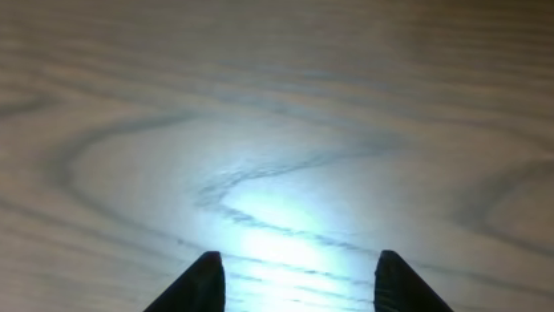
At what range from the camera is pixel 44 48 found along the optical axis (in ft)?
0.805

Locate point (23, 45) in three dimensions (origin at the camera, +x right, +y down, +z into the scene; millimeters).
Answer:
(-144, -63, 248)

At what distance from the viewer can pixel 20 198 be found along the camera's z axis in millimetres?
272

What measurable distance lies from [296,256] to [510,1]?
17.1 centimetres

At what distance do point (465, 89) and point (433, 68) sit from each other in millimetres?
19

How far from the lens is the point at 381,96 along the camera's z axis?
215mm

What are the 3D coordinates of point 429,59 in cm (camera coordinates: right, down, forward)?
(7.6, -4.8, 20.7)

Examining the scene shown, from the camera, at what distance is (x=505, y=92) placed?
0.667ft

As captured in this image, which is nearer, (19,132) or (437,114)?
(437,114)

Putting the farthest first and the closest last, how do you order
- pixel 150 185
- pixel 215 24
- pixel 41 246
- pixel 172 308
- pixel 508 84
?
pixel 41 246
pixel 150 185
pixel 215 24
pixel 508 84
pixel 172 308

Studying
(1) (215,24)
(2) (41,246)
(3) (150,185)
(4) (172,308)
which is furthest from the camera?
(2) (41,246)

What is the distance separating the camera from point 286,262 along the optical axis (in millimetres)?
247

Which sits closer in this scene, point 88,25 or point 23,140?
point 88,25

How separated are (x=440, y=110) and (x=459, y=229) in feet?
0.208

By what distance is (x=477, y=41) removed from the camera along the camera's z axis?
0.658 feet

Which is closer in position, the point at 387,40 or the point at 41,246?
the point at 387,40

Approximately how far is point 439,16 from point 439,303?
16.8 centimetres

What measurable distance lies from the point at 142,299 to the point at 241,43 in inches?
6.52

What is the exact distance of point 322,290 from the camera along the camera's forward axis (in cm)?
24.7

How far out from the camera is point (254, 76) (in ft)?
0.741

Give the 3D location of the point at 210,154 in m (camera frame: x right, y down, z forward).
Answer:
(-0.036, -0.001, 0.241)

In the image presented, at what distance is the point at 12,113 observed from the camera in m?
0.259

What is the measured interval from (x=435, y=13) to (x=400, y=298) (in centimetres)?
16.8
